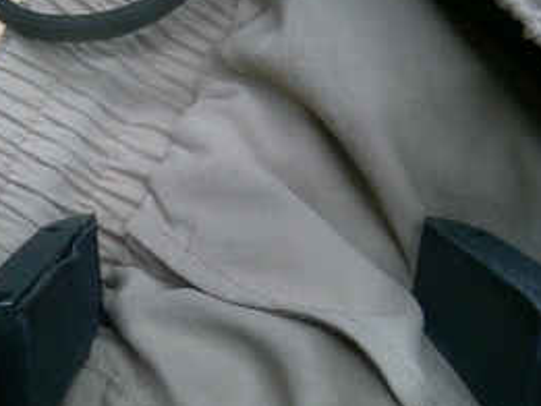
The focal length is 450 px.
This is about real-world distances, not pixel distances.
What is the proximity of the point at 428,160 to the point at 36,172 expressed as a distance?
8.6 cm

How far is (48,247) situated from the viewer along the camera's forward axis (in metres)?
0.07

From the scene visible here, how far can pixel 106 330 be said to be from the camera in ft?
0.29

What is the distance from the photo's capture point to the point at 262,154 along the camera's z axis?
104 mm

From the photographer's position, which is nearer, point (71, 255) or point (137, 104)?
point (71, 255)

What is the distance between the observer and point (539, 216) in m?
0.09

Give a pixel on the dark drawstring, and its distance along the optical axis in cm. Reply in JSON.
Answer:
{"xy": [86, 27], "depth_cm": 10.5}

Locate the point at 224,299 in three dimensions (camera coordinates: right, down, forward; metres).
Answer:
(-0.010, 0.020, 0.092)

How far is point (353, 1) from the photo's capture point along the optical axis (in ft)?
0.35

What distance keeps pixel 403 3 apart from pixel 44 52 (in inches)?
3.41

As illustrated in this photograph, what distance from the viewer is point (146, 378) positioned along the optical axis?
86 millimetres

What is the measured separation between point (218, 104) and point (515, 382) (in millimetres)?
83

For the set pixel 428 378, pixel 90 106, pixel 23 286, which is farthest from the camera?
pixel 90 106

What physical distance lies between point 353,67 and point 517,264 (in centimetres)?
5.1

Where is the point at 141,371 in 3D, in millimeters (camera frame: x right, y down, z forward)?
(-26, 34, 86)

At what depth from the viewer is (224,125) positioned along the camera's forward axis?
0.11 metres

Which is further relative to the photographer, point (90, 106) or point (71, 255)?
point (90, 106)

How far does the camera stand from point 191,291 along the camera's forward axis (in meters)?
0.09

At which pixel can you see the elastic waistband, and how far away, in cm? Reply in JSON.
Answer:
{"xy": [34, 127], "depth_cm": 10.3}
